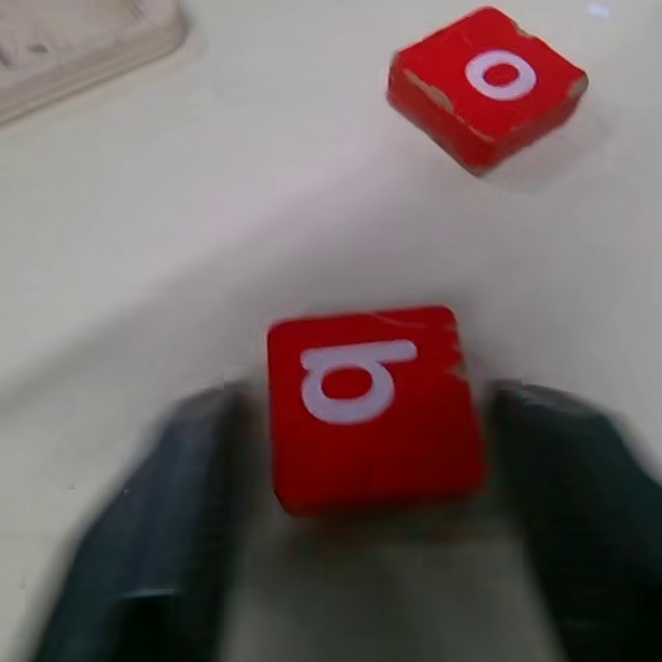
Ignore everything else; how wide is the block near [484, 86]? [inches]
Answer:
about 1.2 in
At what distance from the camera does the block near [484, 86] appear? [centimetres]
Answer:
about 12.2 cm
